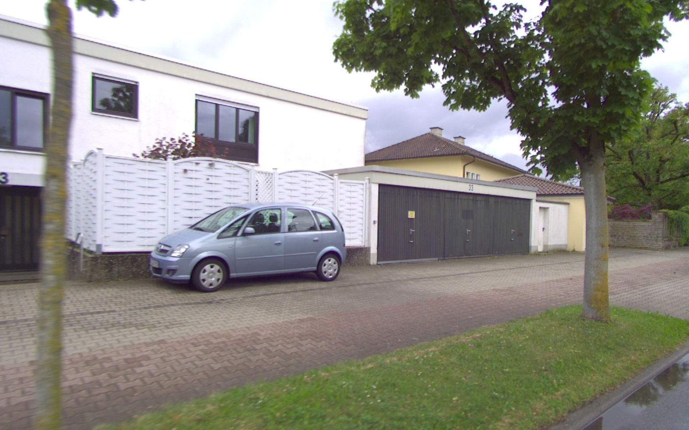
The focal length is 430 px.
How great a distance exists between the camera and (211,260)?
7.70 metres

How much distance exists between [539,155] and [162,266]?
21.7ft

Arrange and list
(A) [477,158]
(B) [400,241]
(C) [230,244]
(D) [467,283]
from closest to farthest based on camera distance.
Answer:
(C) [230,244] → (D) [467,283] → (B) [400,241] → (A) [477,158]

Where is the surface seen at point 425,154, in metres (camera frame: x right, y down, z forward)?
(6.12, -4.42, 32.73)

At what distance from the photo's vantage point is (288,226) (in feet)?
33.2

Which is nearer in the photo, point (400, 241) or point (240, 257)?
point (240, 257)

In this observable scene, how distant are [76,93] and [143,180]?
7.36 metres

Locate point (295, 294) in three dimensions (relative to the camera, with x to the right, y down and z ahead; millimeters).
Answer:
(-849, 1335, 7530)

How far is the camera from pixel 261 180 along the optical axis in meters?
10.4

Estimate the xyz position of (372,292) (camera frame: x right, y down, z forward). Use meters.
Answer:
(0.52, 1.38, 7.91)

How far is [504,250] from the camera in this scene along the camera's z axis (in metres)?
17.3

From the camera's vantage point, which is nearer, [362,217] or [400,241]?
[362,217]

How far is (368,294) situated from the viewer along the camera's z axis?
25.7ft

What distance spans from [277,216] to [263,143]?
29.5 ft

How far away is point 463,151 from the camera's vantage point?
1208 inches

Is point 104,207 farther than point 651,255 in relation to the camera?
No

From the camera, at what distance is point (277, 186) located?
10.9m

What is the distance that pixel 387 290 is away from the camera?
27.2 feet

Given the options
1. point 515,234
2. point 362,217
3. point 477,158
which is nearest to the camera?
point 362,217

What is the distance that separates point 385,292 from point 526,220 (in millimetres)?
12415

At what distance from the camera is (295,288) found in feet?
27.1

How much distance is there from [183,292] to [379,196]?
270 inches

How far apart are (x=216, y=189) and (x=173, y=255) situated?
2577 millimetres
